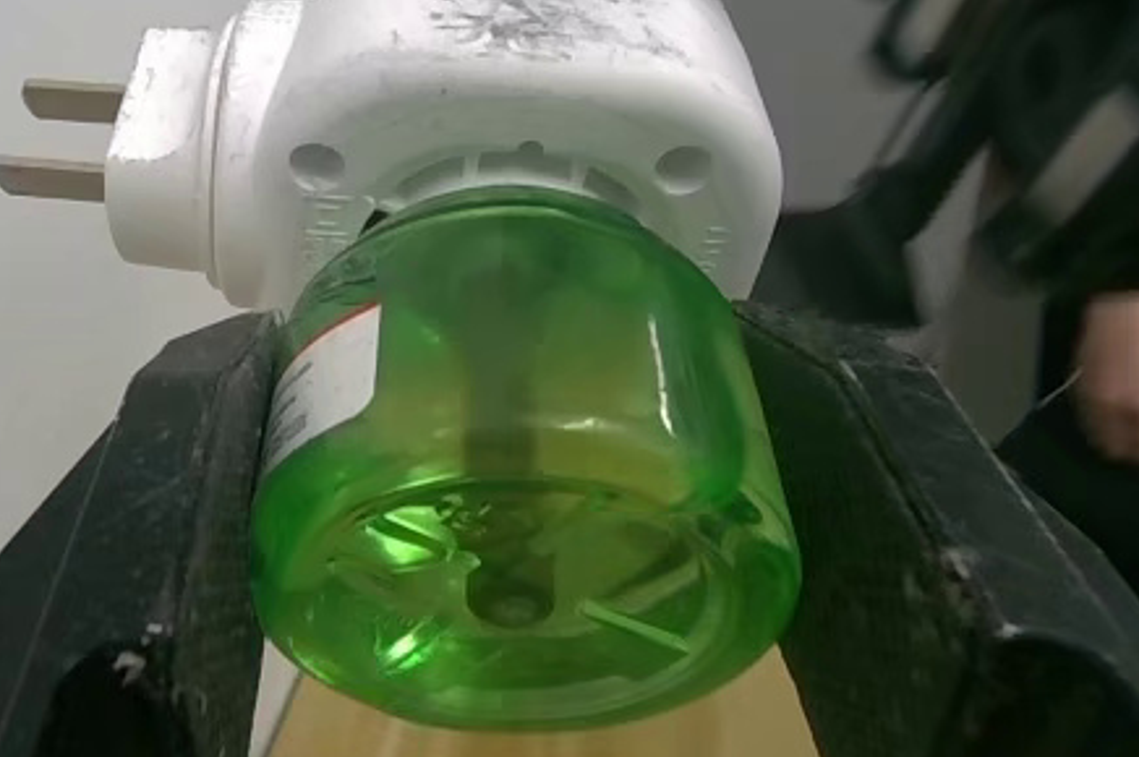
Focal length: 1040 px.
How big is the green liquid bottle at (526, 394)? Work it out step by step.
Real size ≈ 4.4 cm
Edge pixels: (526, 189), (526, 726)
Apparent size = 726 - 189 = 537 px
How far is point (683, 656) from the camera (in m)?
0.08
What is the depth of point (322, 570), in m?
0.07
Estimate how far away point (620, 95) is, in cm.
8.9
